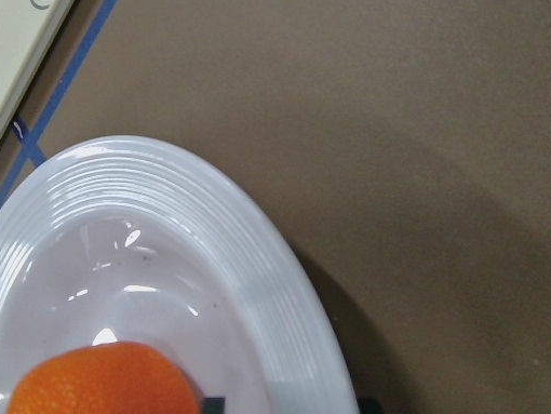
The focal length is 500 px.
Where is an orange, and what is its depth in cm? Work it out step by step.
Pixel: (119, 376)
Edge pixels: (23, 377), (184, 377)
Size in the image = 184 - 23 = 161 px
Actual size ~ 5.8 cm
Depth = focal length * actual size / size in the image = 500 * 5.8 / 161 = 18.0 cm
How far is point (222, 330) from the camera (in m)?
0.178
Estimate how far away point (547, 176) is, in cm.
14.1
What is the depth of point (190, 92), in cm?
22.5
